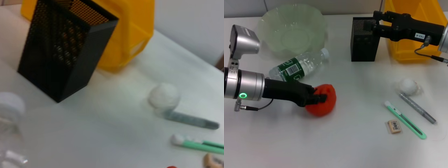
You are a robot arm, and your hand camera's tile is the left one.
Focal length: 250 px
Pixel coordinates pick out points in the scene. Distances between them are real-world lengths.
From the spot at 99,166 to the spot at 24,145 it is 3 inches.
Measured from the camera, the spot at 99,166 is 10 inches away.
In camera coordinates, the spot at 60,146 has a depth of 10 inches.
